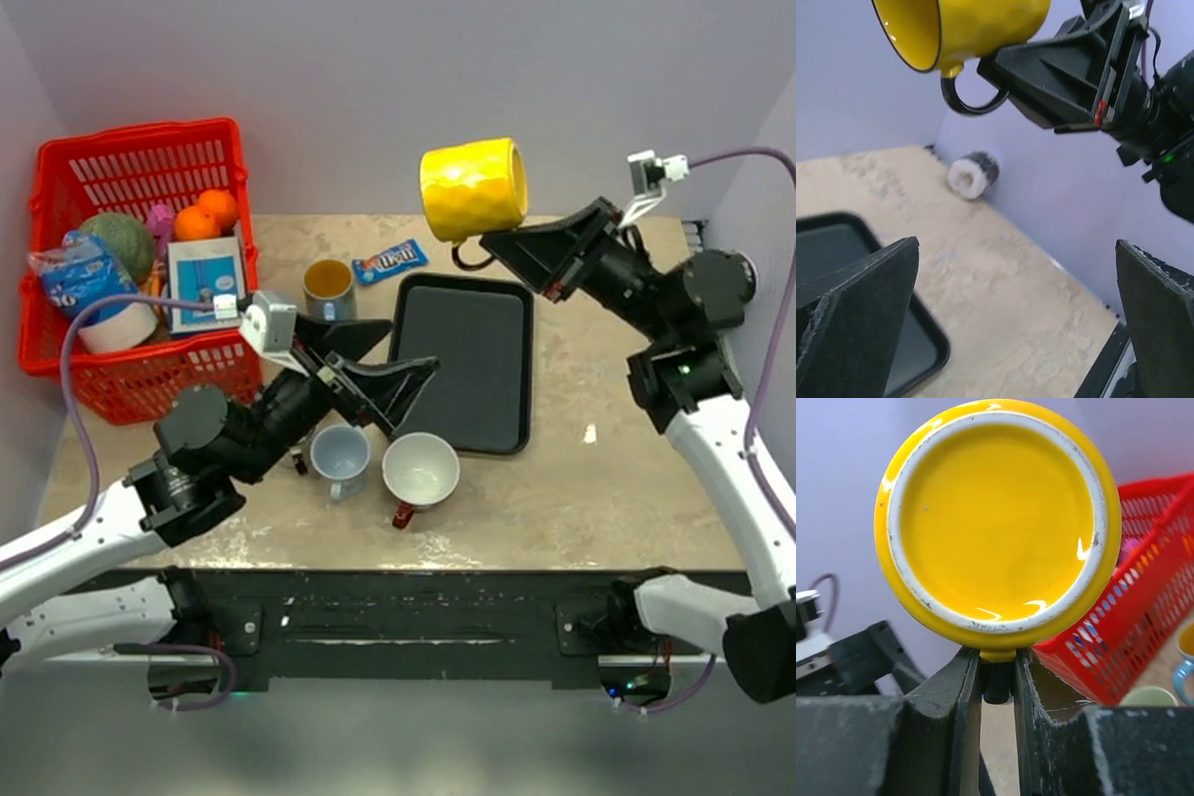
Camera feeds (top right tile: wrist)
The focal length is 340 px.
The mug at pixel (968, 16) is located 122 millimeters from the end effector's fingertips.
